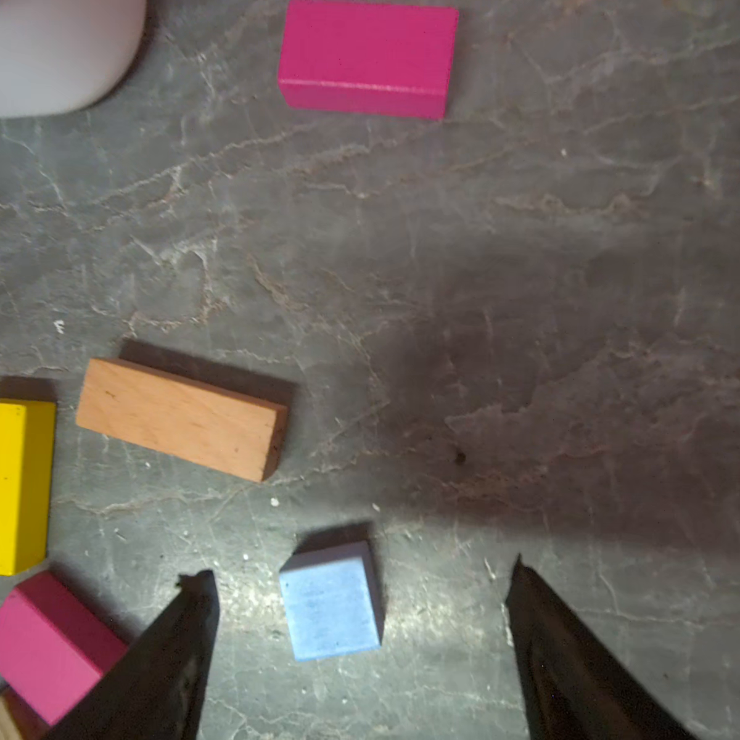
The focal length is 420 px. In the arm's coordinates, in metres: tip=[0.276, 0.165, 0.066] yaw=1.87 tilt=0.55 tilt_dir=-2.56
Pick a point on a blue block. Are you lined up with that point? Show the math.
Blue block: at (327, 579)
Going straight down, the gripper lands at: (387, 523)
Gap right in the image ≈ -0.018 m
Gap up in the image ≈ -0.014 m
Image right, in the arm's axes = (cos(yaw), sin(yaw)) = (cos(1.87), sin(1.87)) = (-0.295, 0.956)
Image up, in the arm's axes = (-sin(yaw), cos(yaw)) = (-0.956, -0.295)
Move = gap right · image right + gap up · image up = -0.018 · (-0.295, 0.956) + (-0.014) · (-0.956, -0.295) = (0.019, -0.013) m
Goal = tip + move = (0.276, 0.165) + (0.019, -0.013) = (0.295, 0.152) m
Length of the move = √(0.019² + (-0.013)²) = 0.023 m
Lined up (within 0.02 m)? 0.023 ≥ 0.02, so no
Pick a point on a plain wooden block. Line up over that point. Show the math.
Plain wooden block: at (216, 427)
Going straight down, the gripper lands at: (387, 523)
Gap right in the image ≈ -0.058 m
Gap up in the image ≈ 0.033 m
Image right, in the arm's axes = (cos(yaw), sin(yaw)) = (cos(1.87), sin(1.87)) = (-0.295, 0.956)
Image up, in the arm's axes = (-sin(yaw), cos(yaw)) = (-0.956, -0.295)
Move = gap right · image right + gap up · image up = -0.058 · (-0.295, 0.956) + 0.033 · (-0.956, -0.295) = (-0.014, -0.065) m
Goal = tip + move = (0.276, 0.165) + (-0.014, -0.065) = (0.262, 0.100) m
Length of the move = √((-0.014)² + (-0.065)²) = 0.066 m
Lined up before the move (within 0.02 m)? 0.066 ≥ 0.02, so no
